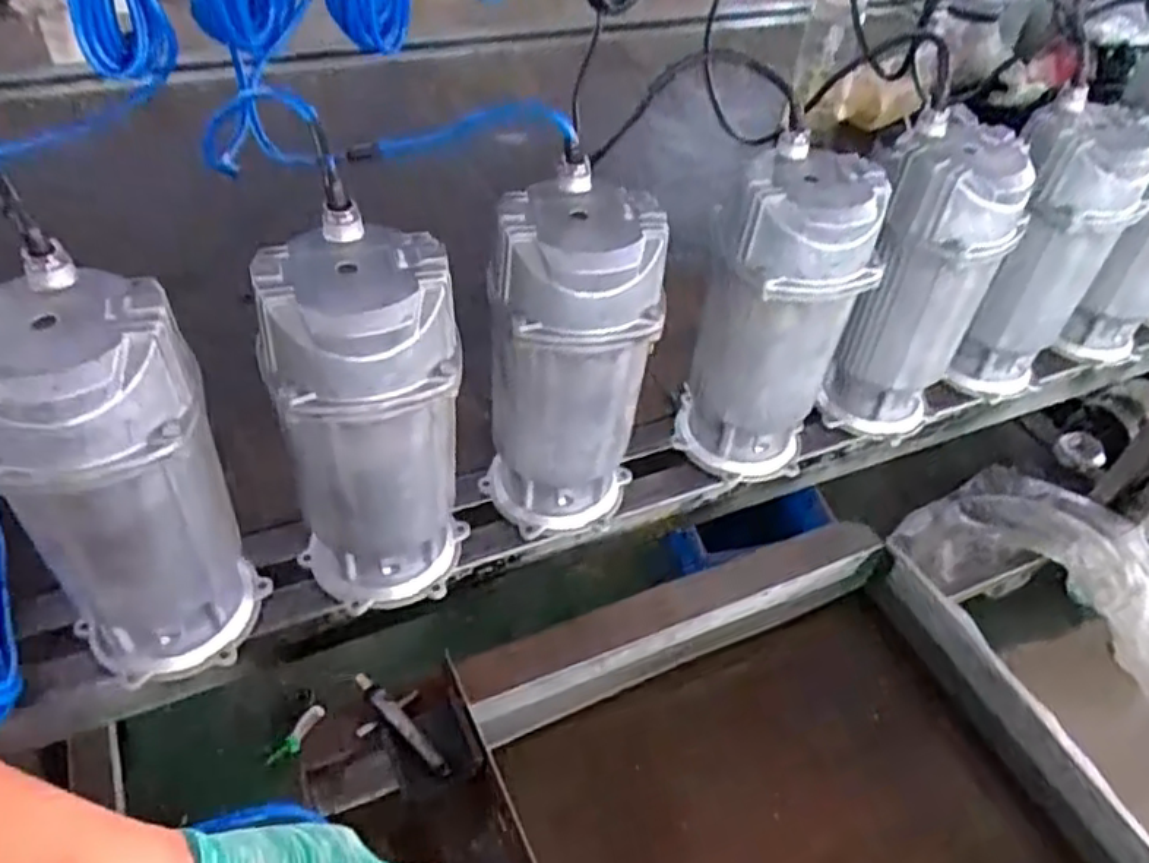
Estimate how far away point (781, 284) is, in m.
0.721
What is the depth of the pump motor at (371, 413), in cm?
64.7
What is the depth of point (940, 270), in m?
0.771
